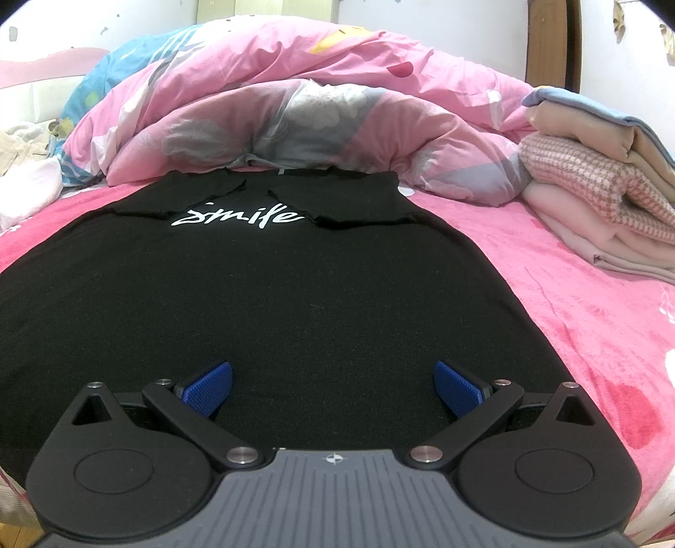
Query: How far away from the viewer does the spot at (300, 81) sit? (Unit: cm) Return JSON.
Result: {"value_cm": 45}
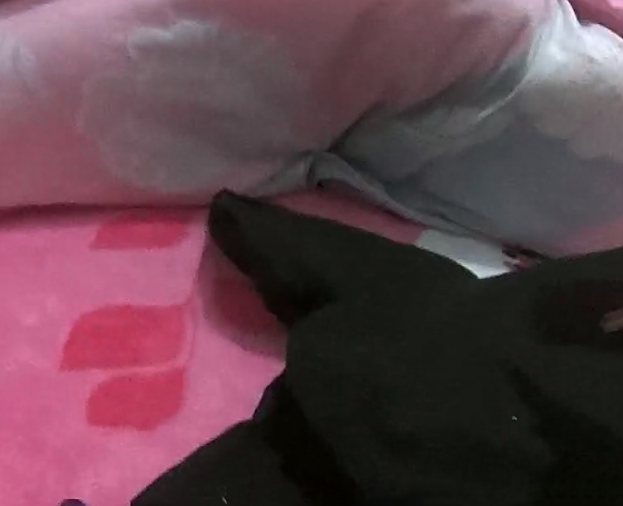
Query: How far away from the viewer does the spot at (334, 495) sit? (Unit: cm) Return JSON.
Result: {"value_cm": 15}
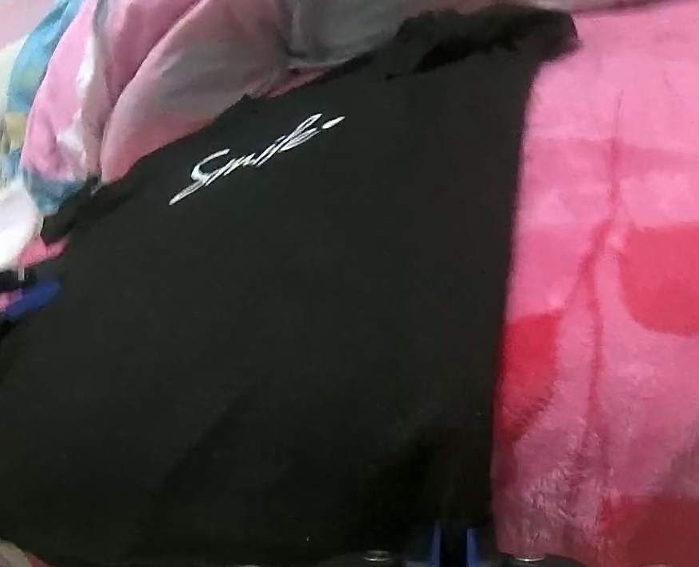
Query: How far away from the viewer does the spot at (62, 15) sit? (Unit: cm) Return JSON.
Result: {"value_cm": 88}
